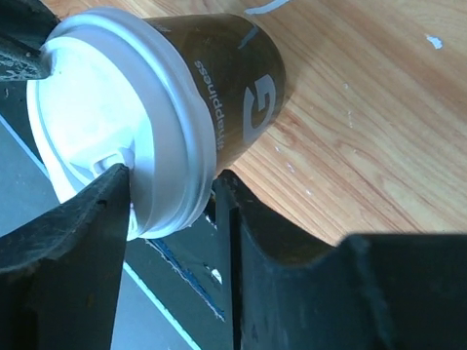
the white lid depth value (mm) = 133
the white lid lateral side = left
